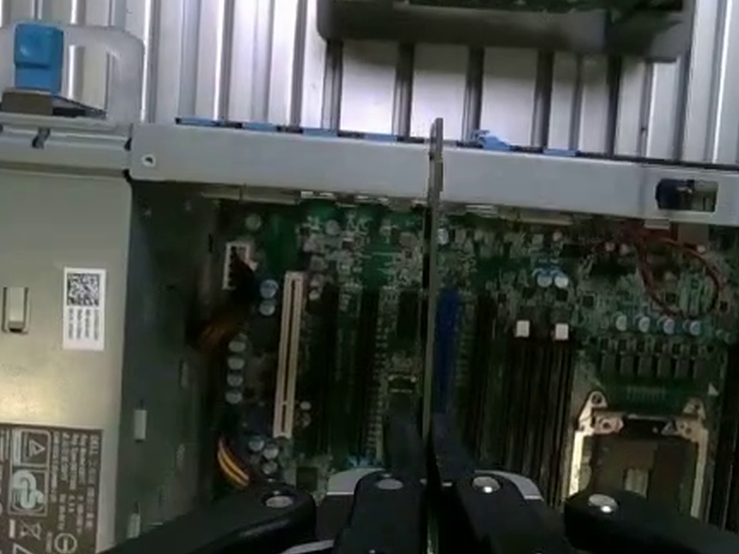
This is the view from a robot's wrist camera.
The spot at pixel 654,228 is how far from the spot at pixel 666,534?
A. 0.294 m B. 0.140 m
A
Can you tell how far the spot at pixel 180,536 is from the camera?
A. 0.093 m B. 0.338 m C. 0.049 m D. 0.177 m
A
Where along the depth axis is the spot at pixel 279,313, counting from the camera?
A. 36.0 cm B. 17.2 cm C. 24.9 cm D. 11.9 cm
A
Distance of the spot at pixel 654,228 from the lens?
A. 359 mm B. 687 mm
A
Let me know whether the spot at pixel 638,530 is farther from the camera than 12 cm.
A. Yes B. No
B
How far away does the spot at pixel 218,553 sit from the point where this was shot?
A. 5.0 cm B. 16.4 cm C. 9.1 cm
C
